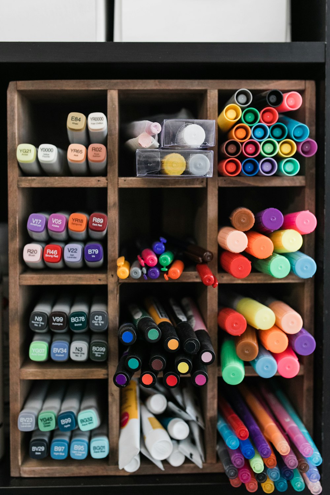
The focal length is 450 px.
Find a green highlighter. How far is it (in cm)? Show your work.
Position in the image: (231, 363)
Endpoints: (226, 338), (235, 384)
Apparent size = √((235 - 226)² + (384 - 338)²) = 47 px
Real size ≈ 3.4 cm
Depth = focal length · real size / apparent size = 450 · 3.4 / 47 = 32.6 cm
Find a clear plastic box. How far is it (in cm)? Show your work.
Position in the image: (174, 163)
Endpoints: (136, 162), (213, 163)
Apparent size = √((213 - 136)² + (163 - 162)²) = 77 px
Real size ≈ 5.3 cm
Depth = focal length · real size / apparent size = 450 · 5.3 / 77 = 31.0 cm
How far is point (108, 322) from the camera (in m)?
0.339
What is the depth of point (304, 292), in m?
0.346
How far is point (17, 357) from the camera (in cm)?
34.0
